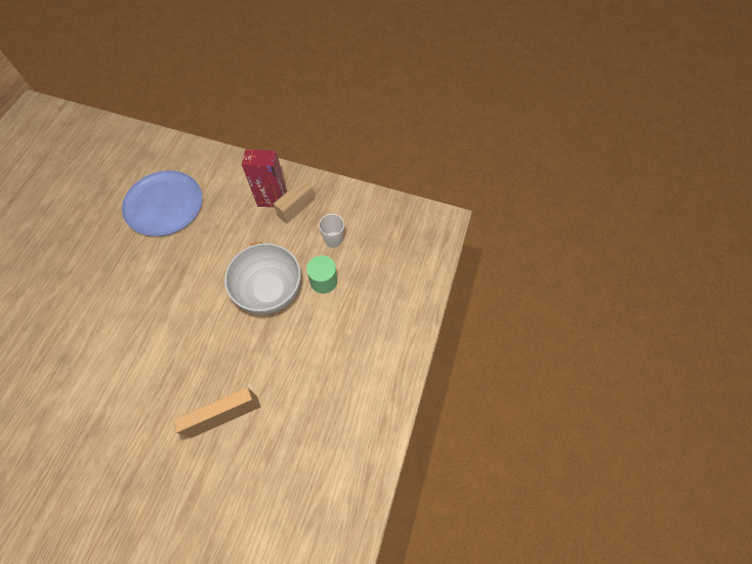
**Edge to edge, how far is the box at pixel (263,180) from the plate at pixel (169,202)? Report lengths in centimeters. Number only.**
11.7

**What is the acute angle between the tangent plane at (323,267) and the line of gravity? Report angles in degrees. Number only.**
90

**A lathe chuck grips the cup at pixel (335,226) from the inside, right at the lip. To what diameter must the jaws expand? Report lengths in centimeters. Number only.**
4.9

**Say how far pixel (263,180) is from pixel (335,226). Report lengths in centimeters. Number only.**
17.2

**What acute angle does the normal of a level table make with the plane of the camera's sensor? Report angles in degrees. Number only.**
65

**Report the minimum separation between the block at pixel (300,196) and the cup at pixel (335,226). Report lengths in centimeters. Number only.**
8.0

